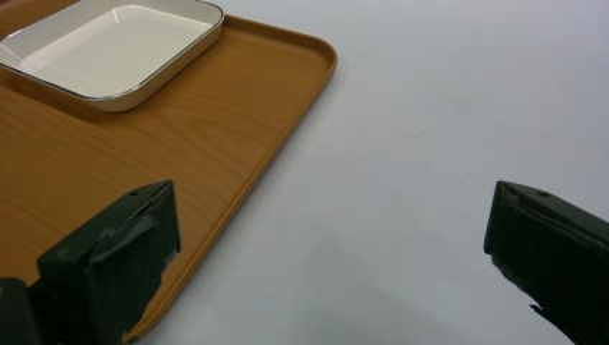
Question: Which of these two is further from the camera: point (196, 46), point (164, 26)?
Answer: Point (164, 26)

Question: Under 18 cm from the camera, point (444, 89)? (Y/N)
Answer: N

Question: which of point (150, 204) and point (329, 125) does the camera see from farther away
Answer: Point (329, 125)

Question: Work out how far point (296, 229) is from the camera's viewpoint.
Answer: 18.0 cm

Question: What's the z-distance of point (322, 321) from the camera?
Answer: 15.2 cm

